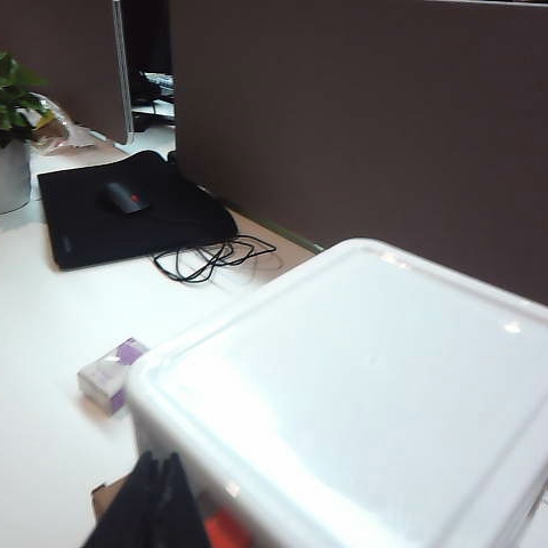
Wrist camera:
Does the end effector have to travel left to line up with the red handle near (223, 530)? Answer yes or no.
no

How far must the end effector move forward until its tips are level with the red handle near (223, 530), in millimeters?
about 43 mm

